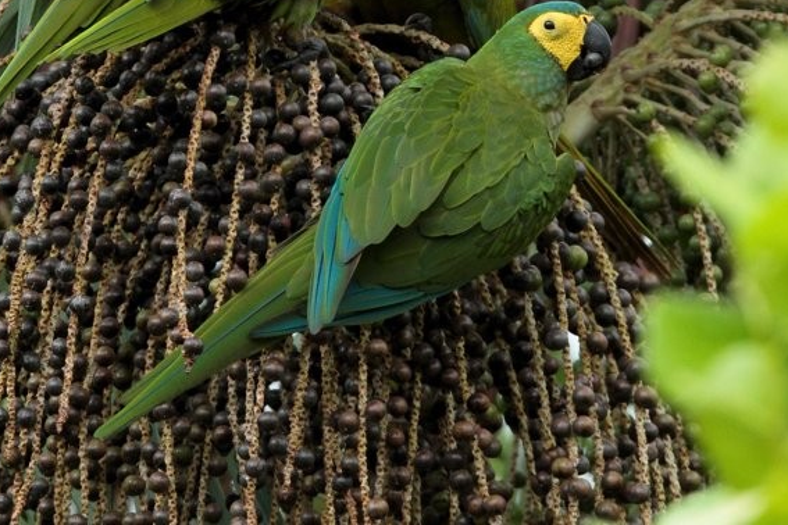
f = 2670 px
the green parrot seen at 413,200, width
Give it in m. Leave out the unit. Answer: 0.12
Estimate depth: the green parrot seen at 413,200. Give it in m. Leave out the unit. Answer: 1.73
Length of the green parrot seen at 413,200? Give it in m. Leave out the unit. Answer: 0.42
